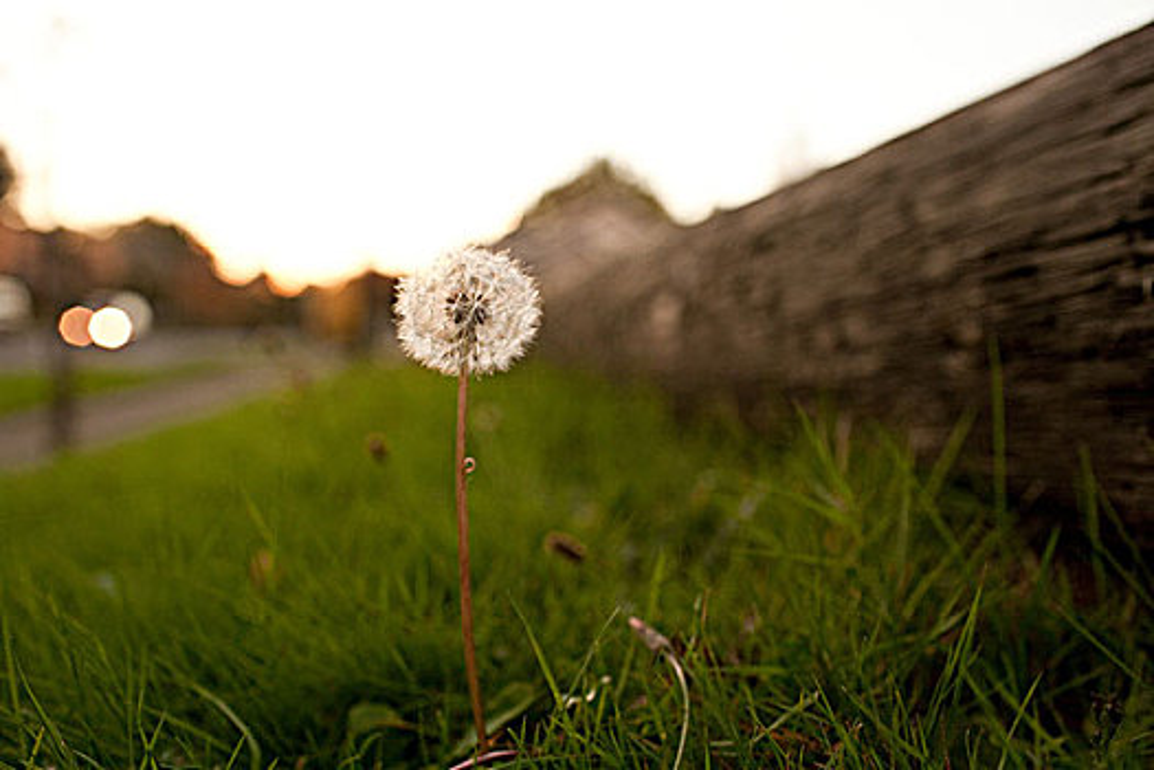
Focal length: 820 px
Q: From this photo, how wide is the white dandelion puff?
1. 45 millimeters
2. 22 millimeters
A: 1
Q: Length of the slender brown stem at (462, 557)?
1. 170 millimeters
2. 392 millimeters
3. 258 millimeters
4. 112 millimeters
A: 4
